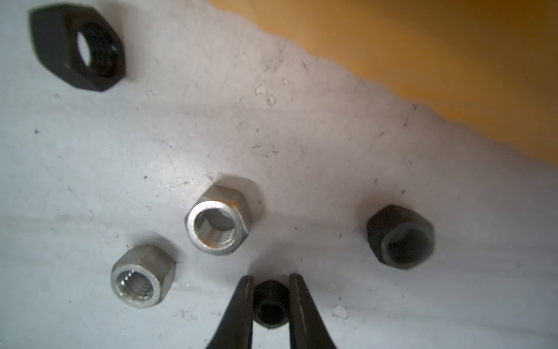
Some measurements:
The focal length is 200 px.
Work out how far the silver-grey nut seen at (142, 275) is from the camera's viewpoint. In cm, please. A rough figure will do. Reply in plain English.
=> Somewhere near 9 centimetres.
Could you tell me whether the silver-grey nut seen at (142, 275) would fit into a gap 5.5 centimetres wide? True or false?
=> true
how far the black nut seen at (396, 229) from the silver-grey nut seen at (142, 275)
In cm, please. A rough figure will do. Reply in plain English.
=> Straight line: 11 centimetres.
